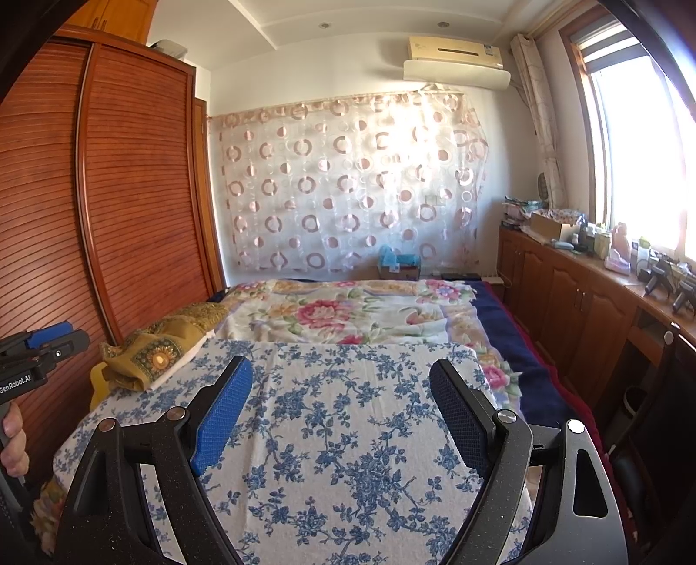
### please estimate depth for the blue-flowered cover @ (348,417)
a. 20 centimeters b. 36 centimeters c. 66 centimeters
b

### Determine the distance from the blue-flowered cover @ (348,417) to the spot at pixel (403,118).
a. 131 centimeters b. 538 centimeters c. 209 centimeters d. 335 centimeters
c

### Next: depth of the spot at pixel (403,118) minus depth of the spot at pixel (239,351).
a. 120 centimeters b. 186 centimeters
a

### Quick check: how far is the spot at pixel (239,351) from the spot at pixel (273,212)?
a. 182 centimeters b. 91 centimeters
a

